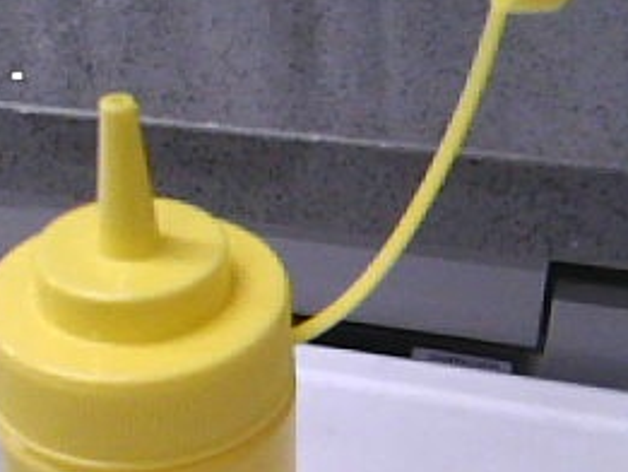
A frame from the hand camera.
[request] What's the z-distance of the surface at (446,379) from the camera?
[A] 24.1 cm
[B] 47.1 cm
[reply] [B]
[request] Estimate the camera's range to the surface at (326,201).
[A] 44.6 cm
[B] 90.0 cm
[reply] [A]
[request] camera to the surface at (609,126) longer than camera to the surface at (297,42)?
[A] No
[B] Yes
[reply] [A]
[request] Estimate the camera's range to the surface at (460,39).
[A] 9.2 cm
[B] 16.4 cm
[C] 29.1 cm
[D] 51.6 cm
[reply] [D]
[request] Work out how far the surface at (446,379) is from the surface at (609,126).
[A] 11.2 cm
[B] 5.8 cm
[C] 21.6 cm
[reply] [A]
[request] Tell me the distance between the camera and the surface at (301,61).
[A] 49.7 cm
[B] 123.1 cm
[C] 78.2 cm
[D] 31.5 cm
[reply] [A]
